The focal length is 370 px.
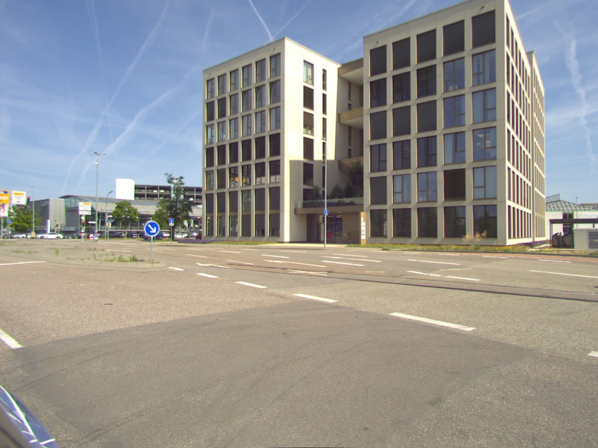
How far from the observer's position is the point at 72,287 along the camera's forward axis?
1067 centimetres

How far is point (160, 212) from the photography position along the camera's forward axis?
212 ft

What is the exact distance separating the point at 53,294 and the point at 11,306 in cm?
155

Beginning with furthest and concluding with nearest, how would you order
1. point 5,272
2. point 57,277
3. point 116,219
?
point 116,219 > point 5,272 > point 57,277

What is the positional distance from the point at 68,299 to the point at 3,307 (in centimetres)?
122

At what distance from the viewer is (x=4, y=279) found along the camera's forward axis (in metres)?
13.0

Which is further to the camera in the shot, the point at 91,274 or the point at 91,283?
the point at 91,274

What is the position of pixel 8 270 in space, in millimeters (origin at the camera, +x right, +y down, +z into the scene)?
(-13682, 2010, 16591)

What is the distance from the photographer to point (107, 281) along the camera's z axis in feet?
39.9

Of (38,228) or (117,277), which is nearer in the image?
(117,277)

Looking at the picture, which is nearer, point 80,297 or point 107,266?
point 80,297

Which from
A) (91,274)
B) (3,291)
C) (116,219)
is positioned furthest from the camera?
(116,219)

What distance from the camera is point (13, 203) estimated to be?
5099 cm

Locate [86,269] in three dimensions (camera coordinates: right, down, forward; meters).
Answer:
(-9.95, 1.94, 16.20)

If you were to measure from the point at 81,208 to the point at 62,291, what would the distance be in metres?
55.9

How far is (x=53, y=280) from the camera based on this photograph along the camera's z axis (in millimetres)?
12382

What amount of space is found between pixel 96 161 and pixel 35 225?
26.9 meters

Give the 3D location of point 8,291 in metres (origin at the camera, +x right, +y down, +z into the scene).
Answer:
(-8.35, 1.80, 10.13)

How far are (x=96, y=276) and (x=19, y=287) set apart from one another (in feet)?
8.59

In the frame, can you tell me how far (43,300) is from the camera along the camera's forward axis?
863 centimetres

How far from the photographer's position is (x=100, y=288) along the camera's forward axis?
34.4 feet

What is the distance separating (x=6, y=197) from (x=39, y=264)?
4200 centimetres

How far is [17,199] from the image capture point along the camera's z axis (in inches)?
2019
